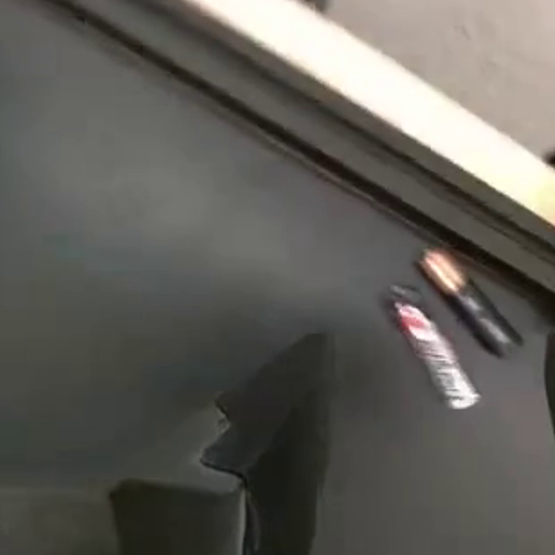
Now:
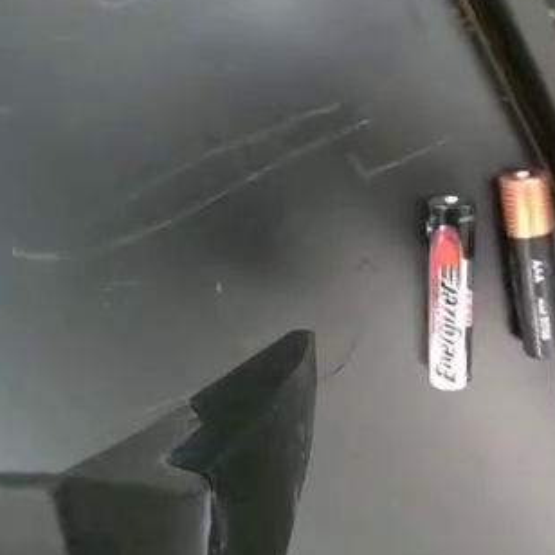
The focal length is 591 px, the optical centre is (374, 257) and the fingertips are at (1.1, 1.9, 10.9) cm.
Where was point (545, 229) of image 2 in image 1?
[461, 276]
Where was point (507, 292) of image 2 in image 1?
[469, 326]
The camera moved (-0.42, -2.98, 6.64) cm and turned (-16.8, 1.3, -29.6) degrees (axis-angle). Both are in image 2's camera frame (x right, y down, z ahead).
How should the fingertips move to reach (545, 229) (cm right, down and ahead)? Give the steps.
In image 1: (461, 276)
Lens distortion: small
Corrected for the turn = (461, 276) rotated by (16.8, -1.3, 29.6) degrees = (473, 146)
Disparity in y = 146 − 229 = -83 px
Pixels from centre = 146 − 257 = -111 px
Depth = (focal length × move down − pixels from centre × move ahead) / disparity = (591 × (-2.98) − (-111) × 6.64) / (-83) = (-1761.18 − (-737.04)) / (-83) = -1024.14 / (-83) = 12.3 cm
Right of the camera = (x − centre x) × depth / focal length = (545 − 374) × 12.3 / 591 = 3.6 cm
Down from the camera = (y − centre y) × depth / focal length = (229 − 257) × 12.3 / 591 = -0.6 cm
From the fingertips = (right, down, depth) − fingertips = (3.6, -0.6, 12.3) − (1.1, 1.9, 10.9) = (2.5, -2.5, 1.4) cm
Is that point where the fingertips would close? no
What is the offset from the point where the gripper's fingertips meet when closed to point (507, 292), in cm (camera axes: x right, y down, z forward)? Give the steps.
In image 1: (469, 326)
Lens distortion: small
Corrected for the turn = (469, 326) rotated by (16.8, -1.3, 29.6) degrees = (453, 194)
Disparity in y = 194 − 292 = -98 px
Pixels from centre = 194 − 257 = -63 px
Depth = (focal length × move down − pixels from centre × move ahead) / disparity = (591 × (-2.98) − (-63) × 6.64) / (-98) = (-1761.18 − (-418.32)) / (-98) = -1342.86 / (-98) = 13.7 cm
Right of the camera = (x − centre x) × depth / focal length = (507 − 374) × 13.7 / 591 = 3.1 cm
Down from the camera = (y − centre y) × depth / focal length = (292 − 257) × 13.7 / 591 = 0.8 cm
From the fingertips = (right, down, depth) − fingertips = (3.1, 0.8, 13.7) − (1.1, 1.9, 10.9) = (2.0, -1.1, 2.8) cm
Is that point where the fingertips would close? no
